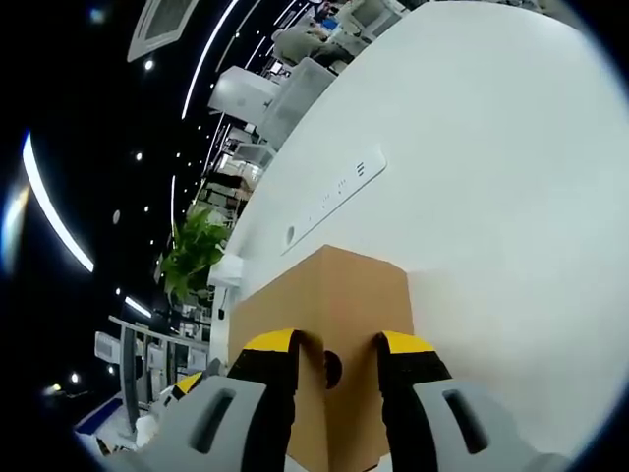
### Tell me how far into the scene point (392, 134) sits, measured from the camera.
Estimated at 25.4 cm.

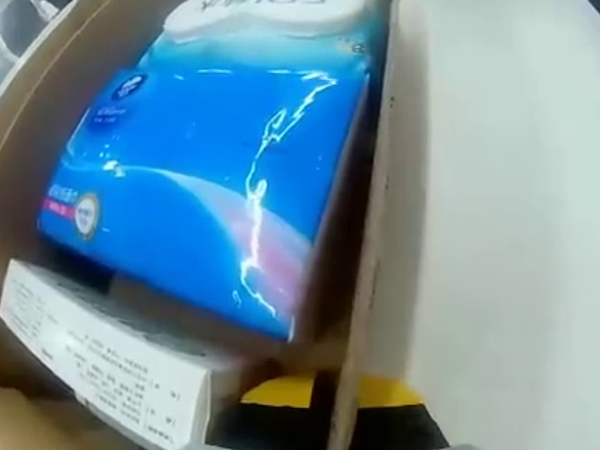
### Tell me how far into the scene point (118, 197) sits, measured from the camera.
Estimated at 9.4 cm.

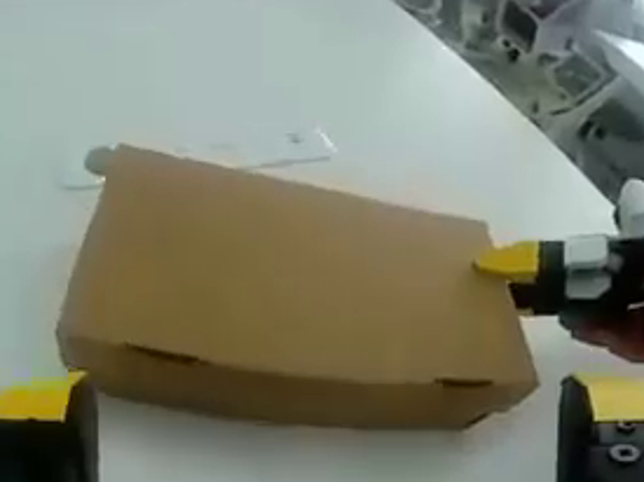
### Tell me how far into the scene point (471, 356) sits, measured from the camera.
Estimated at 30.4 cm.

